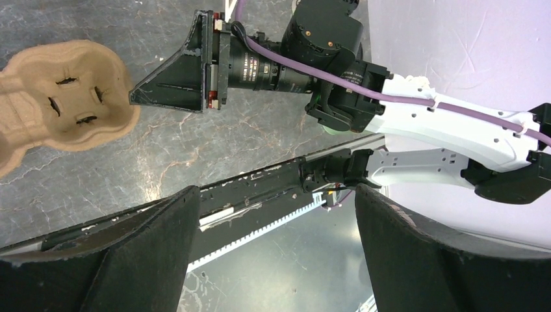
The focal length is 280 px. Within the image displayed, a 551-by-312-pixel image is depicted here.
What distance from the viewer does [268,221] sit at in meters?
0.578

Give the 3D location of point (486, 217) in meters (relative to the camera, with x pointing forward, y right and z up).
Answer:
(0.747, 0.556, -0.162)

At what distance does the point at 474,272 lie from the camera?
0.058 m

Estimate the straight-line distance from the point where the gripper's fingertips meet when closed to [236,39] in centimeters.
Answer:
19.7

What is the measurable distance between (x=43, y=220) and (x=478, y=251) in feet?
1.424

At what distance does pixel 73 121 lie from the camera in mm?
322

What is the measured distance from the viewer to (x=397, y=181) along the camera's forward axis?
0.529 meters

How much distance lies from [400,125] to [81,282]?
1.083ft

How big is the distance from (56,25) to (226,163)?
0.298 m

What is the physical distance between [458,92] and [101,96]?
795 millimetres

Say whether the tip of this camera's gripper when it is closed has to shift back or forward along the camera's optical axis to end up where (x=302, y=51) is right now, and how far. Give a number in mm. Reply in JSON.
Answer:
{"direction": "forward", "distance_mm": 119}

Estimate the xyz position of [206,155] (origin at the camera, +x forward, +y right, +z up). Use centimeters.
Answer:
(48.1, -12.6, 0.2)

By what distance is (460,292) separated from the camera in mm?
63

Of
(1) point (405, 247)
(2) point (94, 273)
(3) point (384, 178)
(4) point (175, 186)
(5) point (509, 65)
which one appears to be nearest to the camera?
(2) point (94, 273)

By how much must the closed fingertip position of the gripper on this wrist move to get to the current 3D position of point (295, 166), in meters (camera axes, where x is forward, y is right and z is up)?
(0.481, 0.037, -0.002)

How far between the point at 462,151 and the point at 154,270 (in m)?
0.366

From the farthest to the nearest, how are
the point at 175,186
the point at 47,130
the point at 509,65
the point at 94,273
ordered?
the point at 509,65, the point at 175,186, the point at 47,130, the point at 94,273

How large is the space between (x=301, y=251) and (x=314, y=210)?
10.0 cm

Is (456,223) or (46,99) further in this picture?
(456,223)

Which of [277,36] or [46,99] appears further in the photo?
[277,36]

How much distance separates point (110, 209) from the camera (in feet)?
1.265

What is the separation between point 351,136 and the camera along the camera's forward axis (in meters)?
0.779

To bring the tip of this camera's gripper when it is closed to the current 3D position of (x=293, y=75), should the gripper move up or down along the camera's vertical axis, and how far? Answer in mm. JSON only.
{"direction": "up", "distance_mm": 107}

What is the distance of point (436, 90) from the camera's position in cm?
76.6

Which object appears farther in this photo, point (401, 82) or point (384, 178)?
point (384, 178)

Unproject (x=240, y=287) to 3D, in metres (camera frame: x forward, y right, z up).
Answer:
(0.537, -0.077, -0.251)

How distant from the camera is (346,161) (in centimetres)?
64.3
